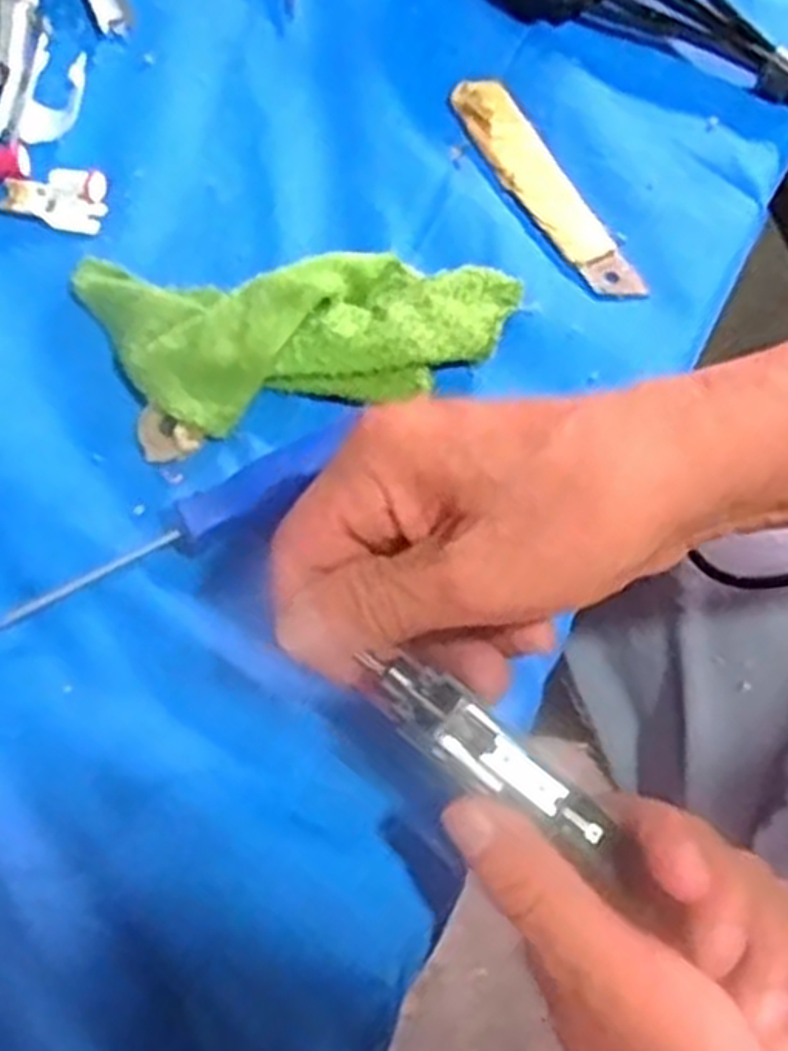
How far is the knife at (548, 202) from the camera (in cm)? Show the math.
Edges: (463, 81), (620, 299)
Real span across the line of sight ≈ 10.2 cm
Span in pixels = √((620 − 463)² + (299 − 81)²) = 269 px
Focal length ≈ 1150 px
Distance from the camera = focal length × real span ÷ span in pixels = 1150 × 10.2 ÷ 269 = 43.6 cm
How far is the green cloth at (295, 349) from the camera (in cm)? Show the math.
Edges: (76, 300), (521, 289)
Real span across the line of sight ≈ 15.5 cm
Span in pixels = √((521 − 76)² + (300 − 289)²) = 445 px
Distance from the camera = focal length × real span ÷ span in pixels = 1150 × 15.5 ÷ 445 = 40.1 cm
